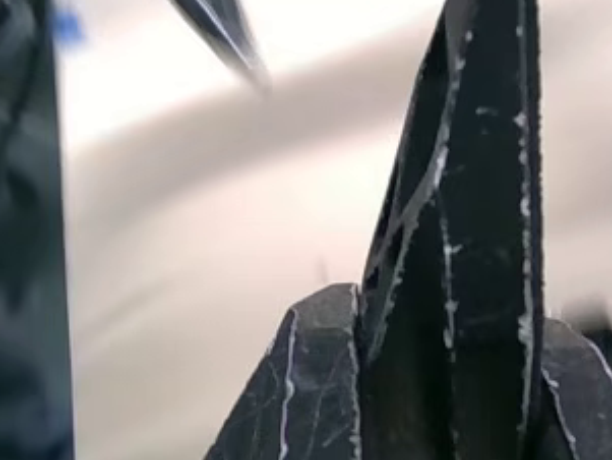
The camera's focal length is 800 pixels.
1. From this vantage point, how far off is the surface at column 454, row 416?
0.066 meters
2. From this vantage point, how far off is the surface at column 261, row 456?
0.063 meters
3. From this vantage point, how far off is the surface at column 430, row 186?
0.065 meters
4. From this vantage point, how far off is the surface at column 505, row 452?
0.066 meters
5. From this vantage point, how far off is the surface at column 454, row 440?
0.067 meters
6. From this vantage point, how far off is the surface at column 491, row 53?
0.066 meters
